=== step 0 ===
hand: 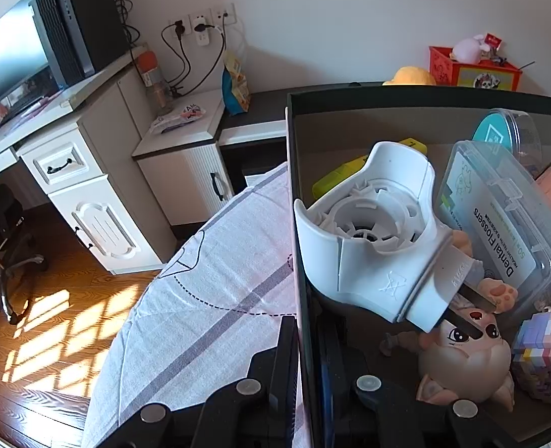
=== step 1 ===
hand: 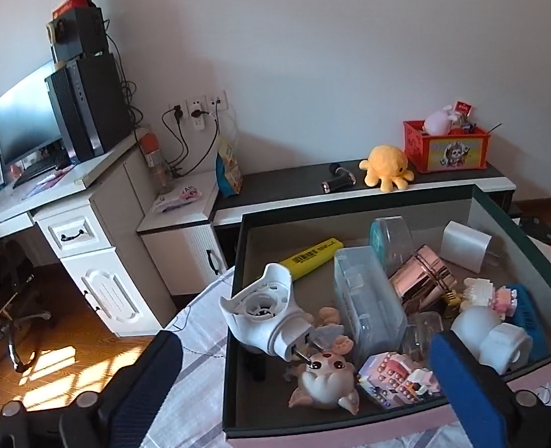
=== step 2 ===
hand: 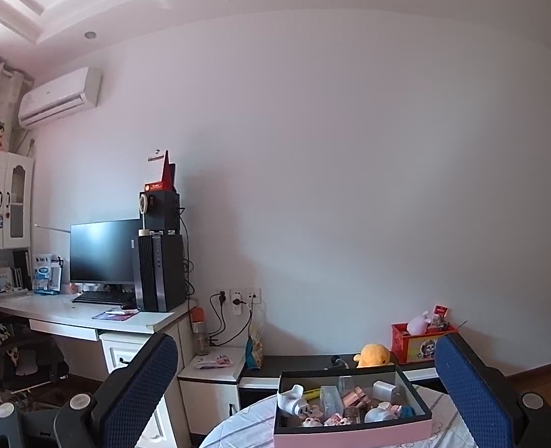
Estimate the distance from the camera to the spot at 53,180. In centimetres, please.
186.4 cm.

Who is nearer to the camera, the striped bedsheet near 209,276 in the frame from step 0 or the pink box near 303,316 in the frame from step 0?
The pink box.

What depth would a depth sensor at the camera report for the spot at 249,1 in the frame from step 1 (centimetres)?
97.7 cm.

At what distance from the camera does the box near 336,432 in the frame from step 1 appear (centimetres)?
14.7 cm.

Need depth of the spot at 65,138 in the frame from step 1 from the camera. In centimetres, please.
91.2 cm.

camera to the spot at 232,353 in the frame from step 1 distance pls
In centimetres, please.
19.8 cm.

